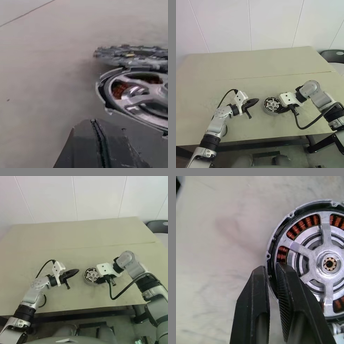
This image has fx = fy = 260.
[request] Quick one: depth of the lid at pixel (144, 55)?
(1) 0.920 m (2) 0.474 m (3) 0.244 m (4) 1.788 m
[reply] (3)
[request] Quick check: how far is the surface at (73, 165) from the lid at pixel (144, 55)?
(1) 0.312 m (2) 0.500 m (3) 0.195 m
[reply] (3)
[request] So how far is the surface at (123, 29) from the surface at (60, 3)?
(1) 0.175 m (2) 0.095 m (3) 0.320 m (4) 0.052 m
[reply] (1)
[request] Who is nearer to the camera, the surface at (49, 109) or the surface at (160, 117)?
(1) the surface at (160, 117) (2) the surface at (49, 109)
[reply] (1)
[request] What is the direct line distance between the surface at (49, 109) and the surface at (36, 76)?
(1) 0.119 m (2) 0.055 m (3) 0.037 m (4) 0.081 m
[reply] (2)
